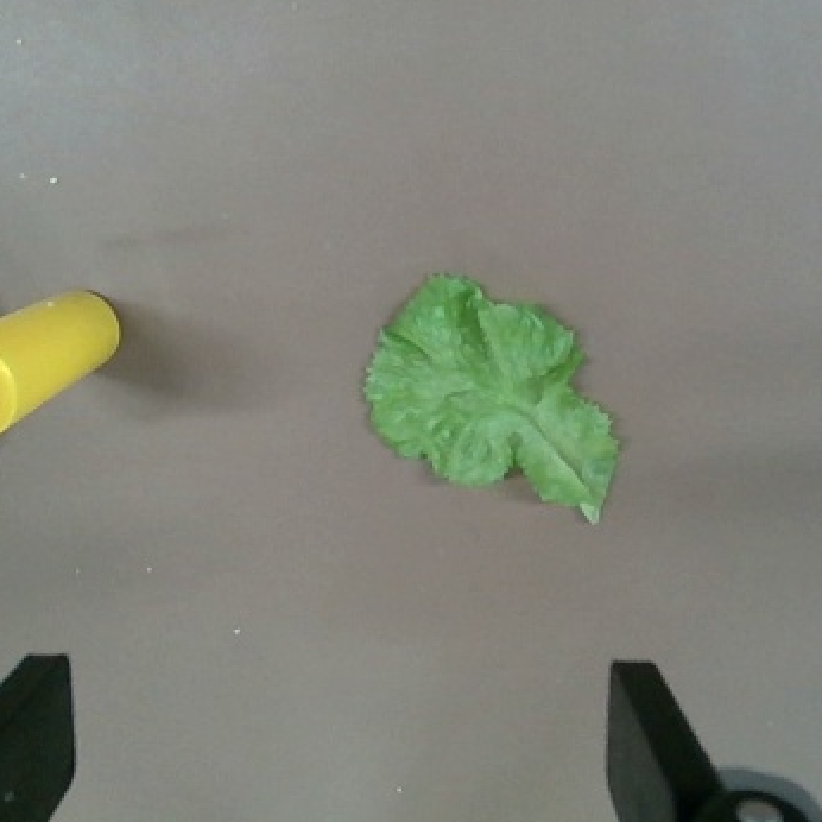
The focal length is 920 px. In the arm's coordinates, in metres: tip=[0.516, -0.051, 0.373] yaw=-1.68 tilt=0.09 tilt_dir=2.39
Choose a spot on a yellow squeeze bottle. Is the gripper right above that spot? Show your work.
Yellow squeeze bottle: at (13, 364)
Where the gripper would land: (418, 334)
Gap right in the image: about -0.178 m
Gap up in the image: about 0.007 m, after correcting for the viewing angle (in raw pixels, the point is below the landing spot)
Image right, in the arm's axes = (cos(yaw), sin(yaw)) = (cos(-1.68), sin(-1.68)) = (-0.109, -0.994)
Image up, in the arm's axes = (-sin(yaw), cos(yaw)) = (0.994, -0.109)
Move = gap right * image right + gap up * image up = -0.178 * (-0.109, -0.994) + 0.007 * (0.994, -0.109) = (0.026, 0.176) m
Target = tip + move = (0.516, -0.051) + (0.026, 0.176) = (0.542, 0.125) m
Distance to move = sqrt(0.026^2 + 0.176^2) = 0.178 m
Lined up (within 0.02 m)? 0.178 >= 0.02, so no
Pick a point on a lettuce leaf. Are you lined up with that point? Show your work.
Lettuce leaf: at (490, 393)
Where the gripper would land: (418, 334)
Gap right in the image: about 0.041 m
Gap up in the image: about -0.034 m
Image right, in the arm's axes = (cos(yaw), sin(yaw)) = (cos(-1.68), sin(-1.68)) = (-0.109, -0.994)
Image up, in the arm's axes = (-sin(yaw), cos(yaw)) = (0.994, -0.109)
Move = gap right * image right + gap up * image up = 0.041 * (-0.109, -0.994) + (-0.034) * (0.994, -0.109) = (-0.038, -0.037) m
Target = tip + move = (0.516, -0.051) + (-0.038, -0.037) = (0.478, -0.088) m
Distance to move = sqrt((-0.038)^2 + (-0.037)^2) = 0.053 m
Lined up (within 0.02 m)? 0.053 >= 0.02, so no
